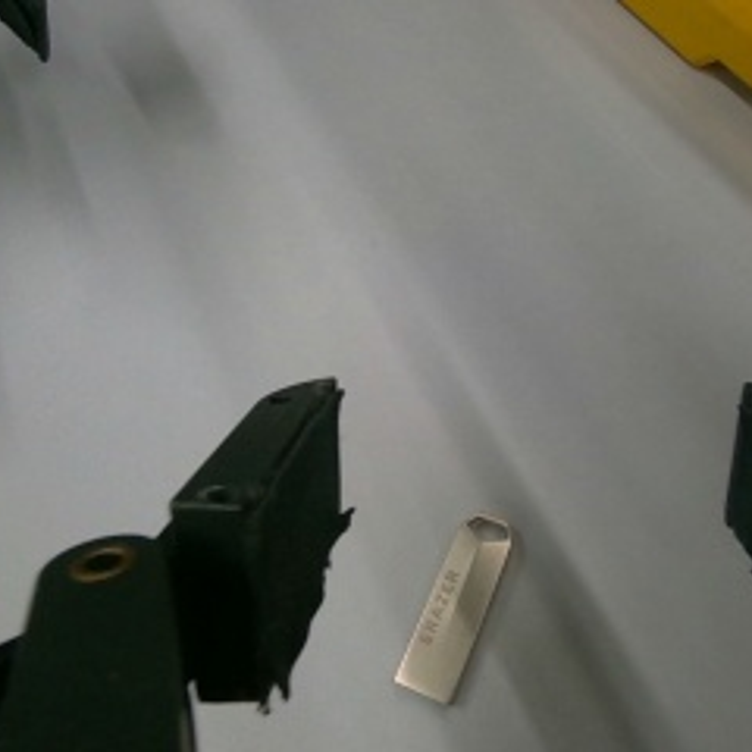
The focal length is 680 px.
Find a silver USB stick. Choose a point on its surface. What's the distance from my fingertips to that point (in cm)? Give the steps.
Where the fingertips would meet: pixel (522, 415), depth ≈ 11.2 cm
Silver USB stick: pixel (455, 609), depth ≈ 14.2 cm
Ahead = object depth - fingertip depth = 14.2 - 11.2 = 3.0 cm
Right of the fingertips ≈ -1.2 cm
Down from the fingertips ≈ 4.2 cm
Distance = √(ahead² + right² + down²) = √(3.0² + (-1.2)² + 4.2²) = 5.3 cm
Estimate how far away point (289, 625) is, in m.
0.08
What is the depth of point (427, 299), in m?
0.18
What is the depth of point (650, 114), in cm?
21.1
